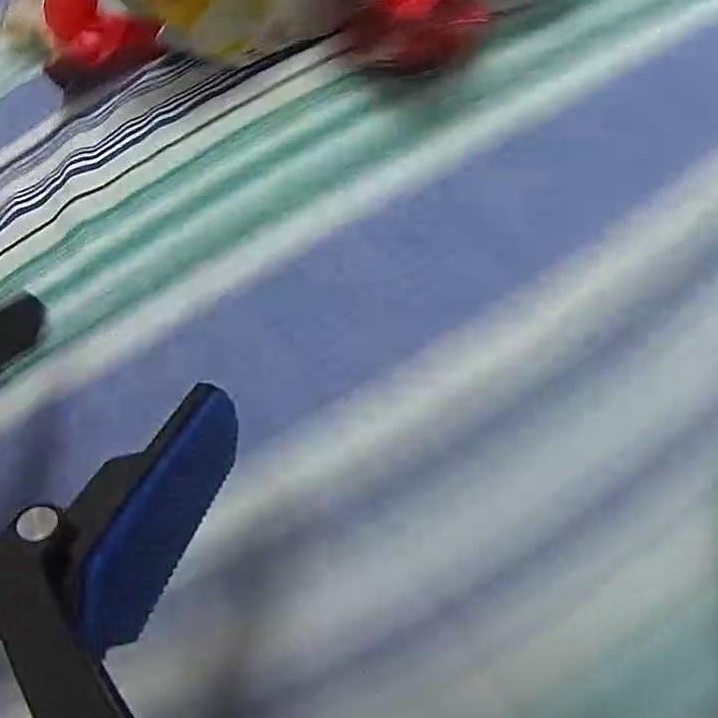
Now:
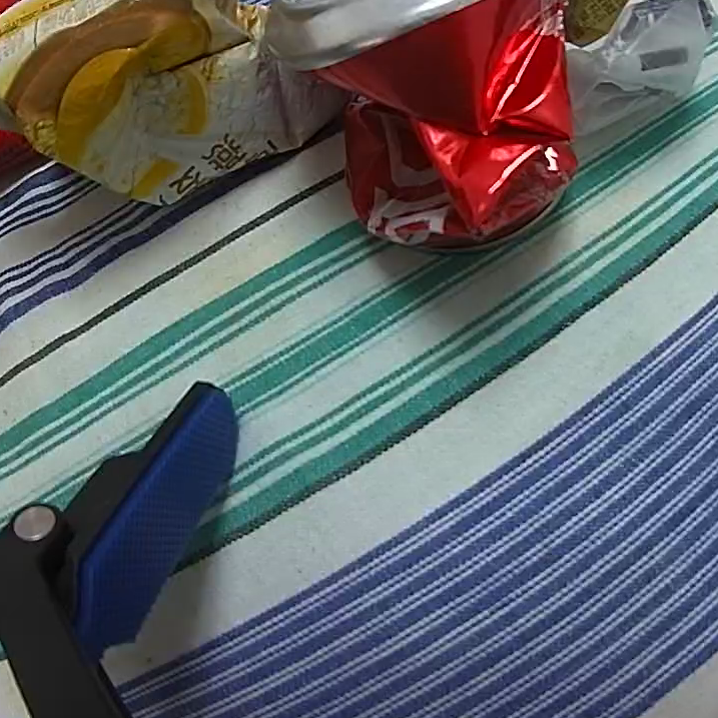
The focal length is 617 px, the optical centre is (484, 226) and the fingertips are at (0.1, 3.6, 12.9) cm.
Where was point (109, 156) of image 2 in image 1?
[208, 32]
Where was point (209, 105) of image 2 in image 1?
[269, 6]
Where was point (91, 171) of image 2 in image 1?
[196, 42]
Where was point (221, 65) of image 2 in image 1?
out of view
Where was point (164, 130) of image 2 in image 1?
[242, 18]
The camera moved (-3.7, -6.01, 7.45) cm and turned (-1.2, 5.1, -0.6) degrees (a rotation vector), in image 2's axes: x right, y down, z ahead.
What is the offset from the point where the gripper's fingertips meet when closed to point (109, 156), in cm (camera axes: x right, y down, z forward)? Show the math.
Same point in image 1: (208, 32)
Lens distortion: too large to triangulate
Estimated depth ≈ 11.2 cm
Right of the camera ≈ -7.9 cm
Down from the camera ≈ -1.5 cm
Offset = (right, down, depth) − fingertips = (-7.9, -1.5, 11.2) − (0.1, 3.6, 12.9) = (-8.0, -5.1, -1.7) cm
Between the fingers? no
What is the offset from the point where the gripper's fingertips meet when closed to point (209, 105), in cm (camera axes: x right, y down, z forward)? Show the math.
Same point in image 1: (269, 6)
Lens distortion: too large to triangulate
Estimated depth ≈ 12.3 cm
Right of the camera ≈ -6.0 cm
Down from the camera ≈ -2.6 cm
Offset = (right, down, depth) − fingertips = (-6.0, -2.6, 12.3) − (0.1, 3.6, 12.9) = (-6.1, -6.2, -0.6) cm
Between the fingers? no
